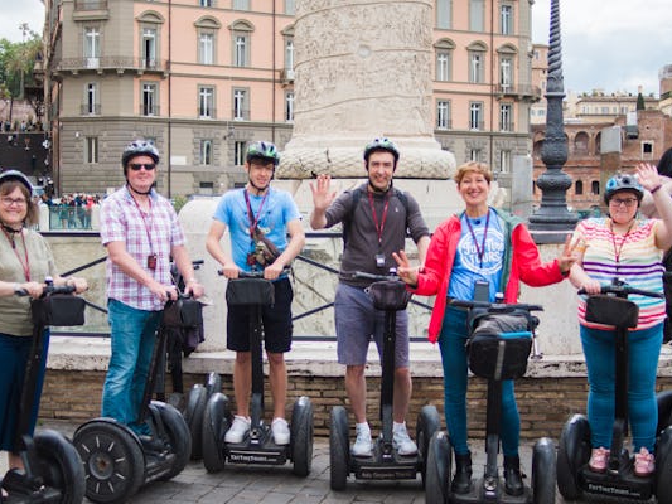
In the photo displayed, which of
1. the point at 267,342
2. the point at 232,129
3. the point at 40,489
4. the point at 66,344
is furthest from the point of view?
the point at 232,129

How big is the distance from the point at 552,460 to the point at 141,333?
7.93ft

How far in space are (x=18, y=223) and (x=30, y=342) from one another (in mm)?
603

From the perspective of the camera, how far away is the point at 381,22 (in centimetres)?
1091

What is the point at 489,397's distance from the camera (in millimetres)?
5450

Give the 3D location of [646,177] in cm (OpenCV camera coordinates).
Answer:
(161, -39, 576)

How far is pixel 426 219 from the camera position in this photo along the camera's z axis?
1074cm

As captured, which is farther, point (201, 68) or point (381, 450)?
point (201, 68)

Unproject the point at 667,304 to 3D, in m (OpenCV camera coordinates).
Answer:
(1.95, 0.31, 6.52)

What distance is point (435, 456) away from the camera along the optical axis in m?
5.59

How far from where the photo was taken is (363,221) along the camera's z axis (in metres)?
6.33

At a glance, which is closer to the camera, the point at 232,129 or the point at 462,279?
the point at 462,279

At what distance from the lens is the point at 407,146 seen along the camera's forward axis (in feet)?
36.4

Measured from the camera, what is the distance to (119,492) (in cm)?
590

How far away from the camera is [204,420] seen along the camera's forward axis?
667 cm

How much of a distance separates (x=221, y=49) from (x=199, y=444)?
57.7 metres

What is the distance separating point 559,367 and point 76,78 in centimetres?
5610

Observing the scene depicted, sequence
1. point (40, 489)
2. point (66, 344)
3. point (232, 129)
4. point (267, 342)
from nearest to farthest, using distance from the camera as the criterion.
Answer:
point (40, 489), point (267, 342), point (66, 344), point (232, 129)

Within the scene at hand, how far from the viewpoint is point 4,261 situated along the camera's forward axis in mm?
5341

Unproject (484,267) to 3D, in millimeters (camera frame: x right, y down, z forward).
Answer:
(783, 83, 5799)

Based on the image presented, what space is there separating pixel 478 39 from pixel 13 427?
65378mm

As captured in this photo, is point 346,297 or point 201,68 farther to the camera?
point 201,68

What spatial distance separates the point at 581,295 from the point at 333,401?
238 cm
